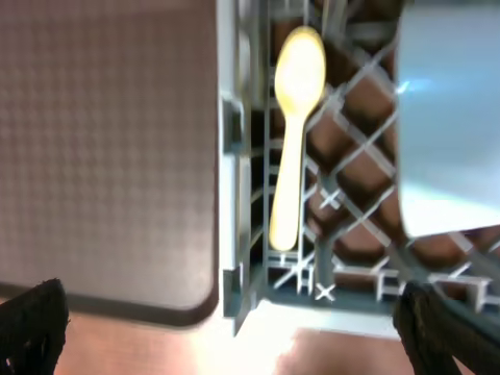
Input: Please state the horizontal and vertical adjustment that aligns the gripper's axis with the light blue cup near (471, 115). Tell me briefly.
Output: Roughly 0.093 m right and 0.043 m up.
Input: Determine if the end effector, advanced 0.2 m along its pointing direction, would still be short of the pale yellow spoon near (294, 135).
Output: no
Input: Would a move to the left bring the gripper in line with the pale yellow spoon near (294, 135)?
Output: no
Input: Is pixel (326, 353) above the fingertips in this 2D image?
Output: No.
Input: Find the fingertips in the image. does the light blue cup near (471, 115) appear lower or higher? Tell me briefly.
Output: In the image, the light blue cup near (471, 115) appears higher than the fingertips.
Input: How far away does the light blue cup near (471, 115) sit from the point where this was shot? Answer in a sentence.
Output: It's about 0.128 m away.
